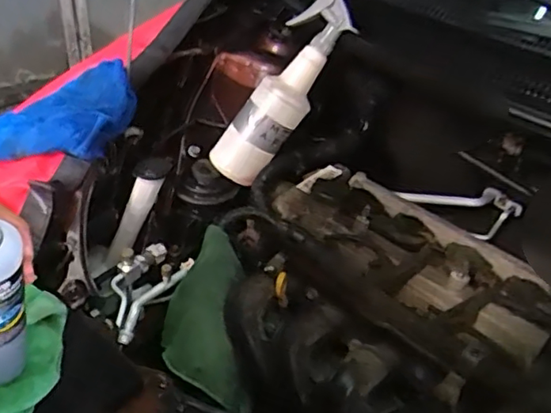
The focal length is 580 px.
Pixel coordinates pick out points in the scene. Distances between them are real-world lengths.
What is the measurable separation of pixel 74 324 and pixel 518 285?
54.7 centimetres

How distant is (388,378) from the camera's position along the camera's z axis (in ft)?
2.379

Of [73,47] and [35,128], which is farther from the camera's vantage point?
[73,47]

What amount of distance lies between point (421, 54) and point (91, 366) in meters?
0.568

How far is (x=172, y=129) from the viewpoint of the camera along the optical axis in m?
1.017

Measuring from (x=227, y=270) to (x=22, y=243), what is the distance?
13.99 inches

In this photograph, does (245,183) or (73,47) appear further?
(73,47)

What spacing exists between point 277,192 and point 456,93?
274 mm

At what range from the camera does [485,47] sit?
75.9 cm

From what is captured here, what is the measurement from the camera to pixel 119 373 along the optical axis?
643 mm

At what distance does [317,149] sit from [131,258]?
0.325 m

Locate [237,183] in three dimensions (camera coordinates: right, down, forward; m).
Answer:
(-0.061, -0.035, 0.893)

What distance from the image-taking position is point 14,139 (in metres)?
0.776

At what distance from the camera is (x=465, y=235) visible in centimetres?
81.9

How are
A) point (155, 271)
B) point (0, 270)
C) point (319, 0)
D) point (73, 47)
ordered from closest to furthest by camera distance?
point (0, 270) < point (319, 0) < point (155, 271) < point (73, 47)

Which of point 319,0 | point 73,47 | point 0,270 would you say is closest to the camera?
point 0,270

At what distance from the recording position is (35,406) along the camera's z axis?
55.0cm

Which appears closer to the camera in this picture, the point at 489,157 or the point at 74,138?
the point at 74,138

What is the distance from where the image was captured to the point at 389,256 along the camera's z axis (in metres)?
0.783

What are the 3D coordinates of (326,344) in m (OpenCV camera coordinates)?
(0.063, 0.178, 0.767)

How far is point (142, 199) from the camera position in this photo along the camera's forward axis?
84.4 centimetres

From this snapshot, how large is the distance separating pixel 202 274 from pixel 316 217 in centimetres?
17.9

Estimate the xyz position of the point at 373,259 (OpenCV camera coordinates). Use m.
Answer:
(0.124, 0.068, 0.781)
